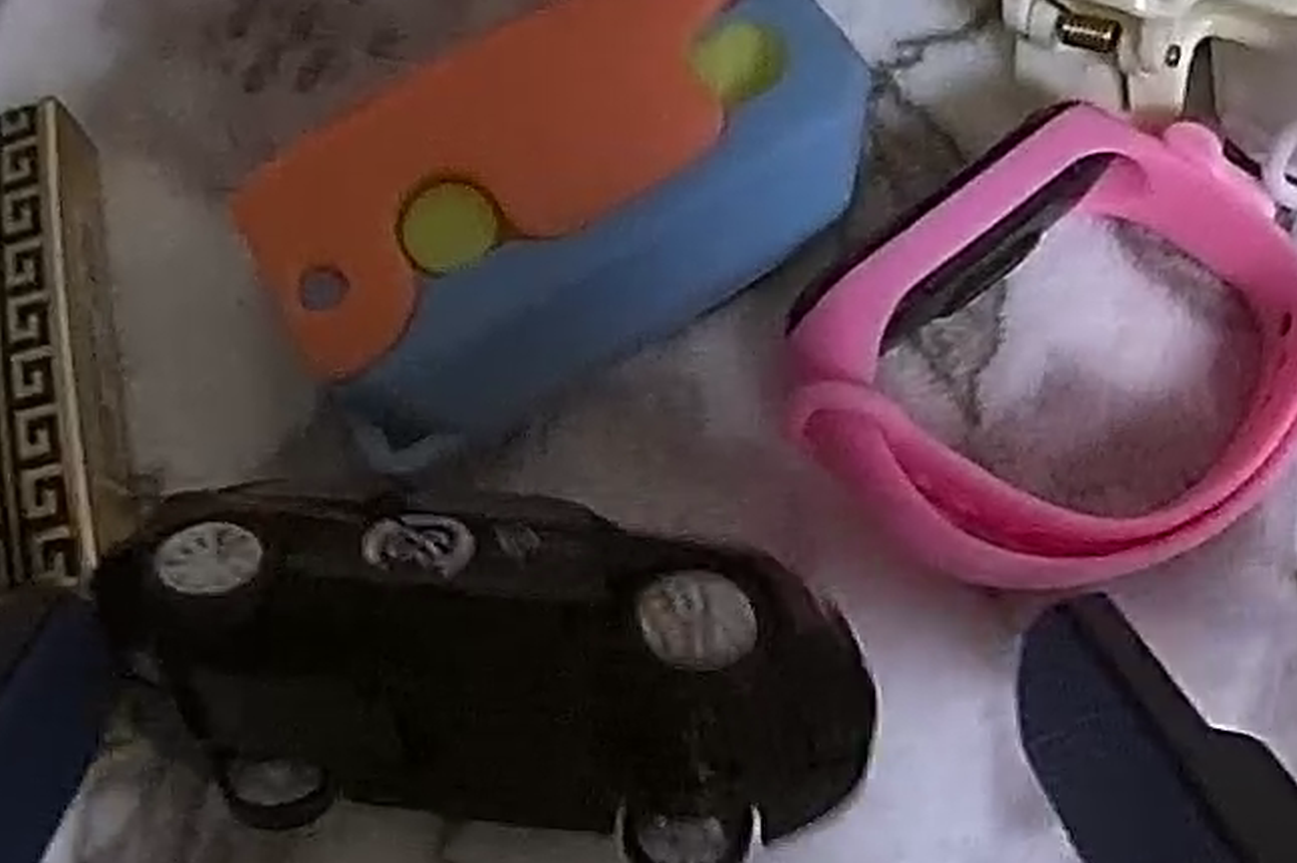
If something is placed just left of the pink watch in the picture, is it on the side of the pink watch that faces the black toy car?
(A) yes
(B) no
(A) yes
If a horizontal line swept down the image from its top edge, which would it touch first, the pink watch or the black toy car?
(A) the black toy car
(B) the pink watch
(B) the pink watch
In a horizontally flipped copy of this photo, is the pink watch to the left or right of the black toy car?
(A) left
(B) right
(A) left
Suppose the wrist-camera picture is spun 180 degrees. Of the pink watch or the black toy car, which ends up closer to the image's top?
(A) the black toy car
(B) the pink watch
(A) the black toy car
